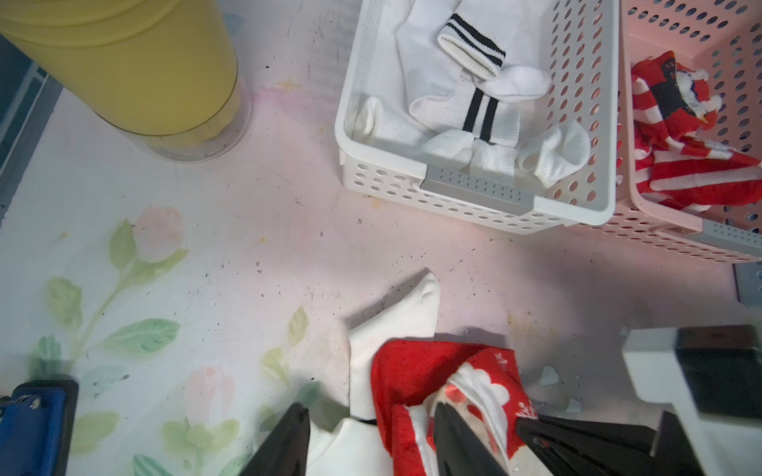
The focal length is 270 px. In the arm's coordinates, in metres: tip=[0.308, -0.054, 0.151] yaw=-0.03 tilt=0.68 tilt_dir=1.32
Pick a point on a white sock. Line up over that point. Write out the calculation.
White sock: at (408, 319)
Spot straight below the gripper: (344, 350)
Gap right in the image ≈ 0.057 m
Gap up in the image ≈ 0.024 m
Image right, in the arm's axes = (cos(yaw), sin(yaw)) = (cos(-0.03), sin(-0.03)) = (1.000, -0.030)
Image up, in the arm's axes = (-sin(yaw), cos(yaw)) = (0.030, 1.000)
Move = gap right × image right + gap up × image up = 0.057 × (1.000, -0.030) + 0.024 × (0.030, 1.000) = (0.058, 0.022) m
New position = tip + move = (0.308, -0.054) + (0.058, 0.022) = (0.366, -0.032) m
Length of the move = √(0.058² + 0.022²) = 0.062 m
Lined up before the move (within 0.02 m)? 0.062 ≥ 0.02, so no
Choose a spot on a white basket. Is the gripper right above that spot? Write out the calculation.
White basket: at (575, 27)
Spot straight below the gripper: (344, 350)
Gap right in the image ≈ 0.223 m
Gap up in the image ≈ 0.294 m
Image right, in the arm's axes = (cos(yaw), sin(yaw)) = (cos(-0.03), sin(-0.03)) = (1.000, -0.030)
Image up, in the arm's axes = (-sin(yaw), cos(yaw)) = (0.030, 1.000)
Move = gap right × image right + gap up × image up = 0.223 × (1.000, -0.030) + 0.294 × (0.030, 1.000) = (0.232, 0.287) m
New position = tip + move = (0.308, -0.054) + (0.232, 0.287) = (0.540, 0.233) m
Length of the move = √(0.232² + 0.287²) = 0.369 m
Lined up (within 0.02 m)? 0.369 ≥ 0.02, so no
